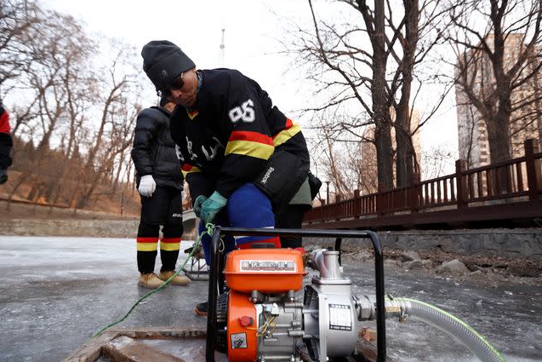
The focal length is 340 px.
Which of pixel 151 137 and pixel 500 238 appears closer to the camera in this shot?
pixel 151 137

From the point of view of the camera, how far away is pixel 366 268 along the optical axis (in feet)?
19.3

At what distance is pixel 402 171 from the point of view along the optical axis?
39.5 feet

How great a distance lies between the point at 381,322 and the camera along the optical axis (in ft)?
3.88

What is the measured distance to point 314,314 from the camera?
4.19ft

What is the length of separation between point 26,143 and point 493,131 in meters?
32.8

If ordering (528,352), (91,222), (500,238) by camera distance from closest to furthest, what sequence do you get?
1. (528,352)
2. (500,238)
3. (91,222)

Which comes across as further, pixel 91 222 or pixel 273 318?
pixel 91 222

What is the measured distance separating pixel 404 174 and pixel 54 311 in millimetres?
11683

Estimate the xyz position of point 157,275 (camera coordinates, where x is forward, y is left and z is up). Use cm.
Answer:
(367, 126, -105)

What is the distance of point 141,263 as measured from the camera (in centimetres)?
332

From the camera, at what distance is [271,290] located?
3.92ft

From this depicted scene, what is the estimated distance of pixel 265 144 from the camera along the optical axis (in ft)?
5.78

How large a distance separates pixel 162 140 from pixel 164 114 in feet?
0.92

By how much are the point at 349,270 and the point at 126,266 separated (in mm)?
3586

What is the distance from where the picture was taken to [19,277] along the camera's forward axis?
3.68 meters

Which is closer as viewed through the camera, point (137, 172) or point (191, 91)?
point (191, 91)

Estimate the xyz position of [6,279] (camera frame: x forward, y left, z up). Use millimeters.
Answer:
(3453, 2787, -1041)

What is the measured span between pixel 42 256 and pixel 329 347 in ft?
22.3

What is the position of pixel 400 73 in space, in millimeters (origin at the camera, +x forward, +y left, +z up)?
(11337, -4279, 3536)

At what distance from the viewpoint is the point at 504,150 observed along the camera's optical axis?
1176 cm

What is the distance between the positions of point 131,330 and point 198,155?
1.09 meters

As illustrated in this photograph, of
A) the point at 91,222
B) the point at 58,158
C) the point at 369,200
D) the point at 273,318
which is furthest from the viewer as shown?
the point at 58,158
